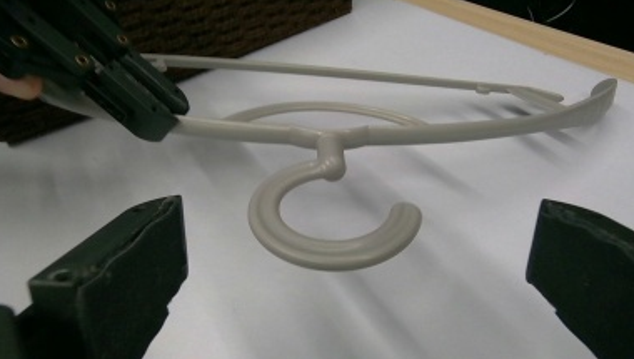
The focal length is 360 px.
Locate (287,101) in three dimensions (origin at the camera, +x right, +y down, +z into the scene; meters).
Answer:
(-0.026, -0.069, 0.322)

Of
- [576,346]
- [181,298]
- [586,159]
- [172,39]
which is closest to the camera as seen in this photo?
[576,346]

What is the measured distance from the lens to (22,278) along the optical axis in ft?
0.718

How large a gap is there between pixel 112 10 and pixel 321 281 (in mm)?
183

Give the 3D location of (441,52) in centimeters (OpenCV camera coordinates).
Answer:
(12.3, -12.5, 35.6)

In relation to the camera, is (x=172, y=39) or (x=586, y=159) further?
(x=172, y=39)

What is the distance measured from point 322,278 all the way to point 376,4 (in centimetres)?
37.8

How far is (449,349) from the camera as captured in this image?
16.7 cm

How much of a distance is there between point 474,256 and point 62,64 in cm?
22.5

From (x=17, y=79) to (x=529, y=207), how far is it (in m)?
0.276

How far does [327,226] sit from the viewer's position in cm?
22.3

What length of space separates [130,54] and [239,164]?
10.6 cm

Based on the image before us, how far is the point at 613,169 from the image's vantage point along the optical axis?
233mm

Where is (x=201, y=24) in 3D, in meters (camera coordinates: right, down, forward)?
(-0.109, -0.145, 0.340)

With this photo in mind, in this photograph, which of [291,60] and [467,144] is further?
[291,60]

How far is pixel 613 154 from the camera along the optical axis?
0.242 meters

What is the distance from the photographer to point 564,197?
0.221m

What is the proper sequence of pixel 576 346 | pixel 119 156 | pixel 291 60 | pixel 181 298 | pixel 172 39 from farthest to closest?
pixel 291 60, pixel 172 39, pixel 119 156, pixel 181 298, pixel 576 346

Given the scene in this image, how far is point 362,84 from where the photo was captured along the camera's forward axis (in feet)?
1.081

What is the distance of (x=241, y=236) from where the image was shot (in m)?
0.224

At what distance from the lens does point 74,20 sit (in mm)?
183

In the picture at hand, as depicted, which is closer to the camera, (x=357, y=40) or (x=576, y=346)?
(x=576, y=346)

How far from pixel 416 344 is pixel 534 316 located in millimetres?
60
